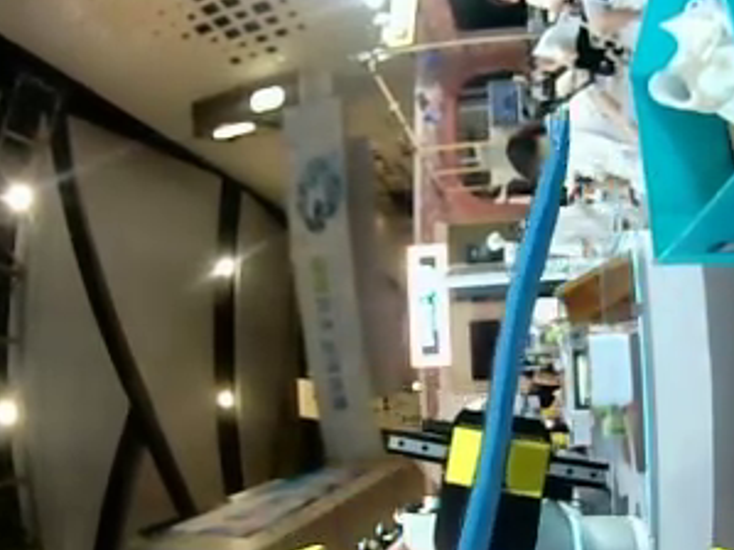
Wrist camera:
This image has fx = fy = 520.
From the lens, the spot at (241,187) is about 7.74 meters away.
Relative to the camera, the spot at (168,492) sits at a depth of 5.80 meters.
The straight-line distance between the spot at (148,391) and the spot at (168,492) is 1.25 meters.
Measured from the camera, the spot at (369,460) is 7.10 meters away.
